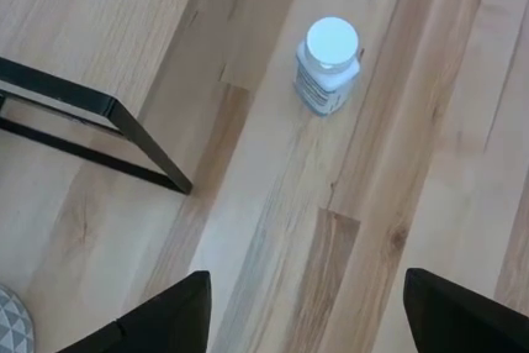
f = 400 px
Moving 16 centimetres along the pointing direction, do the gripper's fingertips overshoot the white cap at (331, 41)?
Nope.

Would moving right or moving left take the gripper away from the white cap at (331, 41)?
left

Would the fingers be to the right of the white bottle at (328, 72) in this picture?
Nope.

